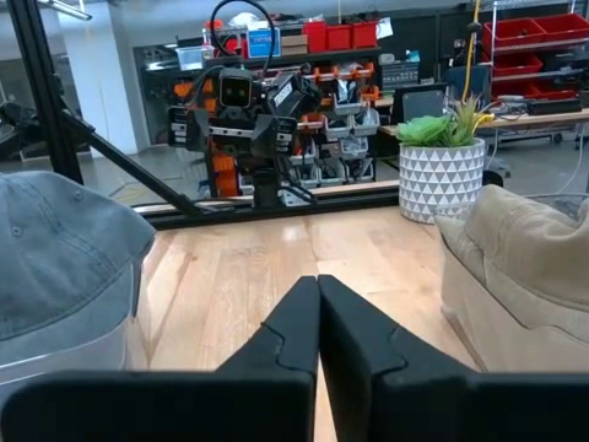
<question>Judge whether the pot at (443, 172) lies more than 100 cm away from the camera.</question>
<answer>No</answer>
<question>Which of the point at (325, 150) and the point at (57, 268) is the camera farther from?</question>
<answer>The point at (325, 150)</answer>
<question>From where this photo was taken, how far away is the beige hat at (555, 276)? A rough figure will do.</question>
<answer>26 cm</answer>
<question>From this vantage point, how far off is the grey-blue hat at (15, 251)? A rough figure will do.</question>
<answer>28 cm</answer>
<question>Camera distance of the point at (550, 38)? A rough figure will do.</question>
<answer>447 cm</answer>
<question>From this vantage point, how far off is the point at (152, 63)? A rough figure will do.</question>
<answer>469 cm</answer>
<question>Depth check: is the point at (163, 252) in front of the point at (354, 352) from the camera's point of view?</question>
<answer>No</answer>
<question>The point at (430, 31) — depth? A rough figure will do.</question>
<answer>430 cm</answer>
